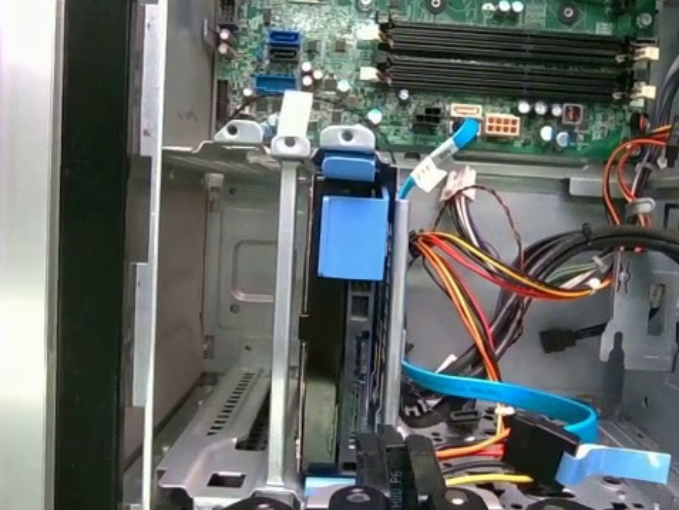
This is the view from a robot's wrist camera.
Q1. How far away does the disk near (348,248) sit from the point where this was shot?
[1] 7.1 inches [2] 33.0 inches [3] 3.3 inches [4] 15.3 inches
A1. 1

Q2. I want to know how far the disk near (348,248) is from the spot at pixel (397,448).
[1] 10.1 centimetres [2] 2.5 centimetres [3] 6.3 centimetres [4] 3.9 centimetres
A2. 3

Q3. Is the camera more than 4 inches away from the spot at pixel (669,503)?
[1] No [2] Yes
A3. 2

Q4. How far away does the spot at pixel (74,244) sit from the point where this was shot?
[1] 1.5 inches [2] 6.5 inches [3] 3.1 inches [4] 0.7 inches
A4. 2

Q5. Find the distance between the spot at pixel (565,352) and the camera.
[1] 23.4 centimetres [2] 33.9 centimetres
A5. 2

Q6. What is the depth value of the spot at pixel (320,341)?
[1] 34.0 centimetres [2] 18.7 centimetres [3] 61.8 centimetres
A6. 2

